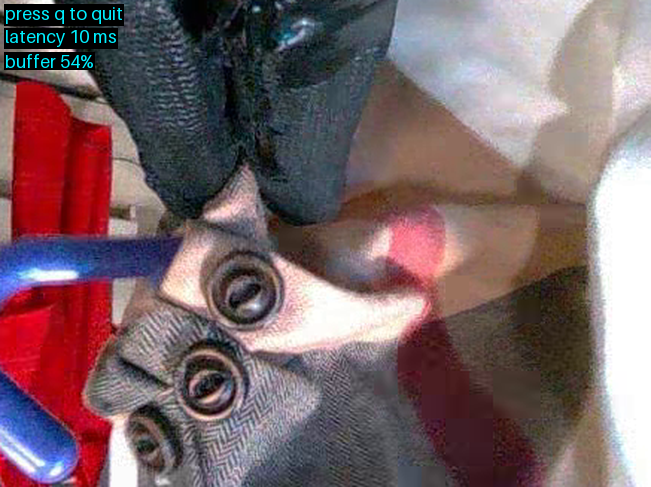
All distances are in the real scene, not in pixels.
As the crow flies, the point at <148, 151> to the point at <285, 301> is 1.0 inches.
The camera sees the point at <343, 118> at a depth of 2.6 inches.
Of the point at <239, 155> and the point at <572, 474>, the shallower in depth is the point at <239, 155>.
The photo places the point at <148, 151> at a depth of 2.8 inches.
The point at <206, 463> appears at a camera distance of 3.0 inches.
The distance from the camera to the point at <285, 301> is 3.0 inches.
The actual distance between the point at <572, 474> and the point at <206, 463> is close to 2.4 inches.
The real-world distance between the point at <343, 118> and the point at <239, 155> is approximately 0.6 inches.
